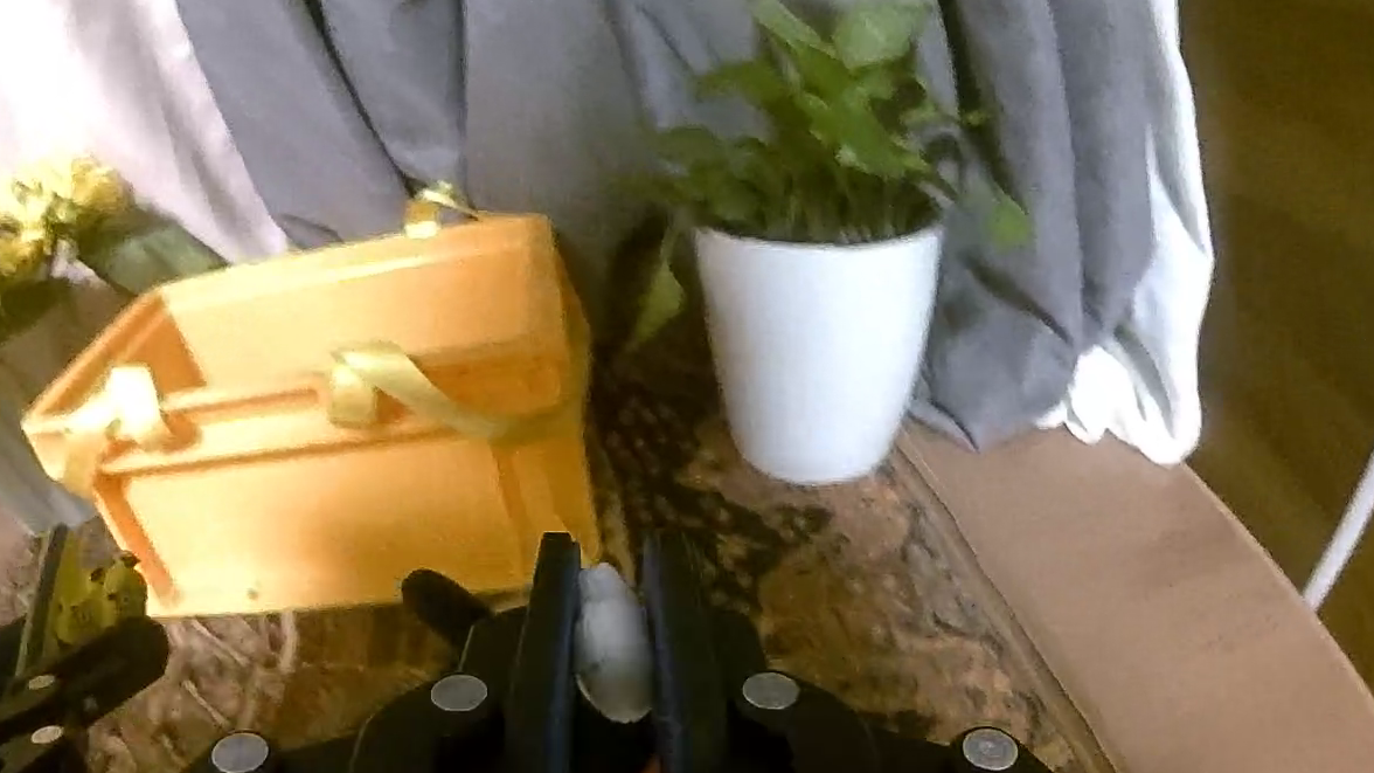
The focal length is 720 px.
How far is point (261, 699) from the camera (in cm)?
30.5
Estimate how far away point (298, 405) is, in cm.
29.5
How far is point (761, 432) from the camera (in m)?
0.417
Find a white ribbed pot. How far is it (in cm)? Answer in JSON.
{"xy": [817, 331], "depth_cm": 35.7}
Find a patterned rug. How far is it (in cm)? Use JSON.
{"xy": [862, 589], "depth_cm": 33.7}
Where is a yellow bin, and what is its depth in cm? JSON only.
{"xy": [310, 426], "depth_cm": 29.9}
